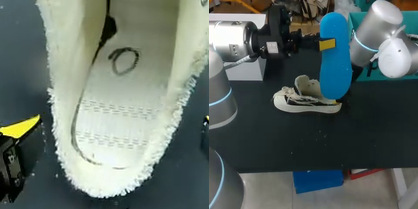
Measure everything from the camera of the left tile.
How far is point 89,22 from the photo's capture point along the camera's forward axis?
0.456ft

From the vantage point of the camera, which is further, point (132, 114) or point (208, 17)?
point (132, 114)

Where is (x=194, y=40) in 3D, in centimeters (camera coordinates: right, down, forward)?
(4.6, -3.1, 9.8)

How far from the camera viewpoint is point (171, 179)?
0.17 m

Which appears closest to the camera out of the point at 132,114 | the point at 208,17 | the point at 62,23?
the point at 208,17

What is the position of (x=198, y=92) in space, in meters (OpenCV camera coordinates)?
(0.080, -0.008, 0.172)

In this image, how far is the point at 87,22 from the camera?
0.14m

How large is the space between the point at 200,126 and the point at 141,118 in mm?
54

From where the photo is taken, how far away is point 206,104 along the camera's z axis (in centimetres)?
17.0

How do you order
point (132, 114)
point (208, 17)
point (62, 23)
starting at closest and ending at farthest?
1. point (208, 17)
2. point (62, 23)
3. point (132, 114)

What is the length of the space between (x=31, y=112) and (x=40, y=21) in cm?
8.3

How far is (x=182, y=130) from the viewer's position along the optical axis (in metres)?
0.17

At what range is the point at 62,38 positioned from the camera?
11.5 cm

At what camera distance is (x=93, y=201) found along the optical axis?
6.55 inches

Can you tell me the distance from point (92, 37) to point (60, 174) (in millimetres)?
113

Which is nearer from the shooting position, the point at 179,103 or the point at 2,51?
the point at 179,103

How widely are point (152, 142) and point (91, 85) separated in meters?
0.07

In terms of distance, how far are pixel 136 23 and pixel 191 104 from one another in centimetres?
8.4

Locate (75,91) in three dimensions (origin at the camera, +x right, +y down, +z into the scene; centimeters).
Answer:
(-2.1, -0.9, 15.0)

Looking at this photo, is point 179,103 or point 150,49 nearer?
point 179,103

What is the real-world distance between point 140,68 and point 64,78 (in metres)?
0.07

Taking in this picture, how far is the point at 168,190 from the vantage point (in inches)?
6.49

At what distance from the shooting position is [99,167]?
155 millimetres
